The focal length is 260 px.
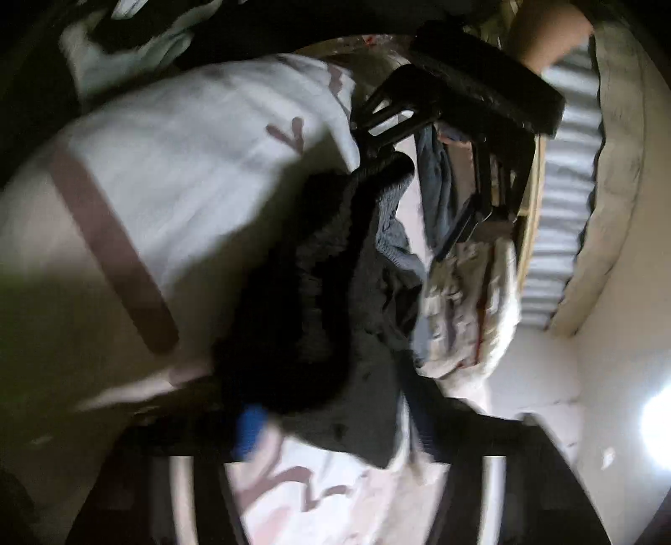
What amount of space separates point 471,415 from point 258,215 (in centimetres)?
11.0

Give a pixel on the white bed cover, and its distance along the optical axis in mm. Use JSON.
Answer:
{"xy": [188, 176], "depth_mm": 64}

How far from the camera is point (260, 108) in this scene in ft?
0.276

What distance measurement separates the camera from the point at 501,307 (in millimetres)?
476

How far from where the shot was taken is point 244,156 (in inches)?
3.24

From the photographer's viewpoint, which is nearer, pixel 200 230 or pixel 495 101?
pixel 200 230

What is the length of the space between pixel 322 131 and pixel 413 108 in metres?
0.076

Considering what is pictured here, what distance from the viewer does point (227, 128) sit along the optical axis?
72 mm

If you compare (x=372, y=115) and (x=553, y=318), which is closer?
(x=372, y=115)

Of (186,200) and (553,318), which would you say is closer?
(186,200)

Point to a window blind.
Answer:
(562, 209)

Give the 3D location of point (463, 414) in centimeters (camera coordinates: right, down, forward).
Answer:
(4.4, 4.6, 7.6)

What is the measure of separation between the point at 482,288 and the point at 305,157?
54.5cm

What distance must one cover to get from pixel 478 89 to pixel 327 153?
95 millimetres

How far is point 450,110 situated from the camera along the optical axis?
0.135 meters

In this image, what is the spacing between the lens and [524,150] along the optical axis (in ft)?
0.414

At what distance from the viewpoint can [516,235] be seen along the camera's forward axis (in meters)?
0.690

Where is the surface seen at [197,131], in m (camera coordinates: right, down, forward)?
(-0.045, -0.050, 0.062)

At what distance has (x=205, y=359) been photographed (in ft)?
0.257
